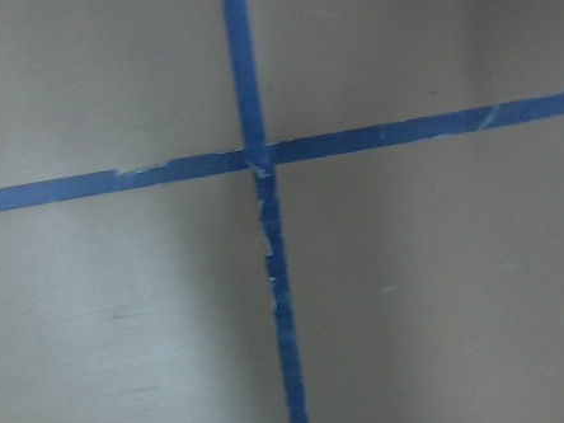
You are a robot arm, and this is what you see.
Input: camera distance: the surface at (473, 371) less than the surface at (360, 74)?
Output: no
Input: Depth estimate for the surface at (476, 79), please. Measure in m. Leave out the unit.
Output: 0.268
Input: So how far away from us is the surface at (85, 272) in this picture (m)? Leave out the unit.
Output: 0.280
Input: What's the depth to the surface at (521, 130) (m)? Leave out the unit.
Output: 0.275
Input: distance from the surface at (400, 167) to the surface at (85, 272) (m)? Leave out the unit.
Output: 0.157
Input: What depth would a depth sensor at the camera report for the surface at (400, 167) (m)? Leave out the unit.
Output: 0.276
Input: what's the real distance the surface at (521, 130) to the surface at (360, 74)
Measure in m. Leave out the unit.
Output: 0.080
